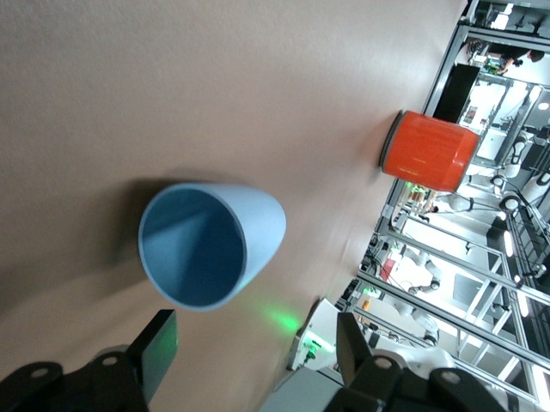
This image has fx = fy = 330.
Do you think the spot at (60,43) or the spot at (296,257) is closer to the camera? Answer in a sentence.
The closer one is the spot at (60,43).
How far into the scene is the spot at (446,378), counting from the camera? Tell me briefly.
Roughly 0.10 m from the viewpoint.
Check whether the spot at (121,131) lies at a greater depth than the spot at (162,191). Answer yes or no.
no
